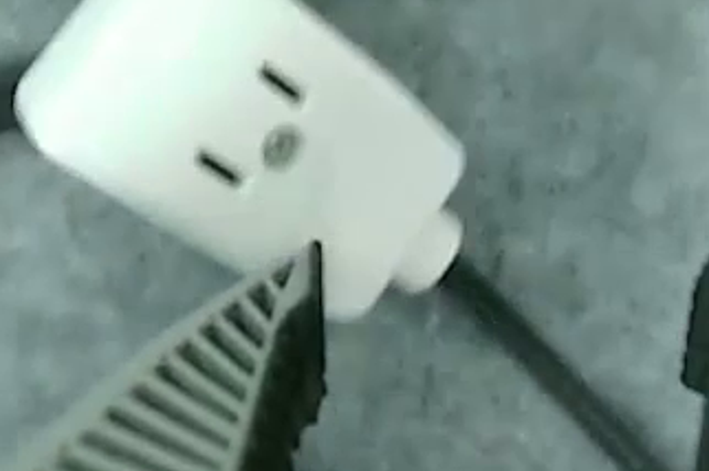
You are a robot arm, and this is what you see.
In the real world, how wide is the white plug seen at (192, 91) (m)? 0.031
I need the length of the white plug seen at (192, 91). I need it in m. 0.059
